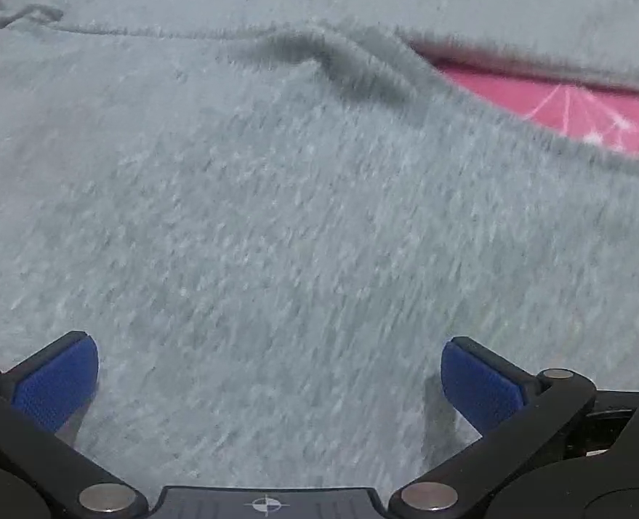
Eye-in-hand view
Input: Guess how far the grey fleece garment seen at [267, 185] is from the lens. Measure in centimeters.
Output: Close to 20.7cm.
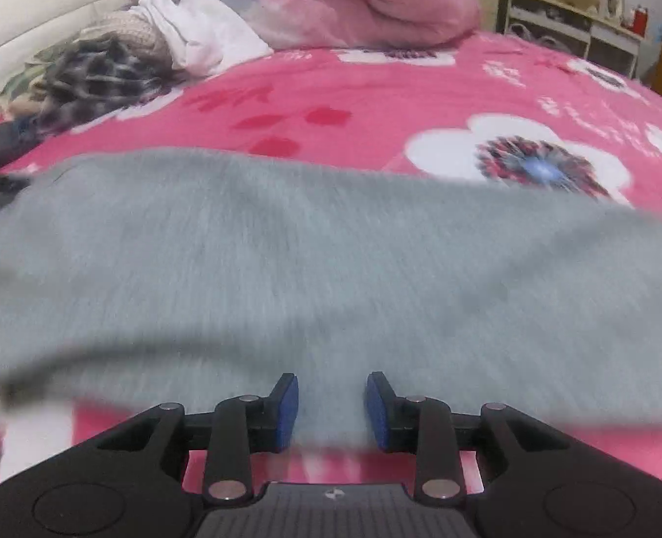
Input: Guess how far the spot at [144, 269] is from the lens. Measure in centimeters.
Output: Close to 21.1cm.
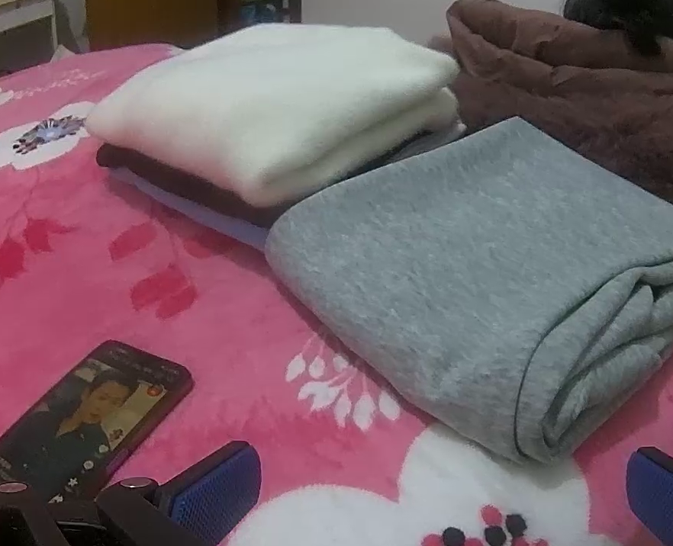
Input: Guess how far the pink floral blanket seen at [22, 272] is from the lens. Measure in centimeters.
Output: Close to 42.8cm.
